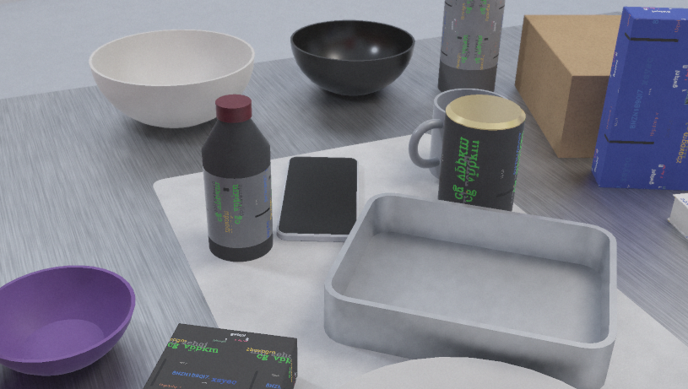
closer: the phone located at <319, 199> or the tray located at <478, 286>:
The tray.
camera depth of the bottle located at <237, 183>:
670 mm.
more distant of the point at <671, 35> / the point at <230, 322>:
The point at <671, 35>.
distance camera to the can located at <481, 151>:
724 mm.
the phone located at <319, 199> → the can located at <481, 151> length:
170 mm.
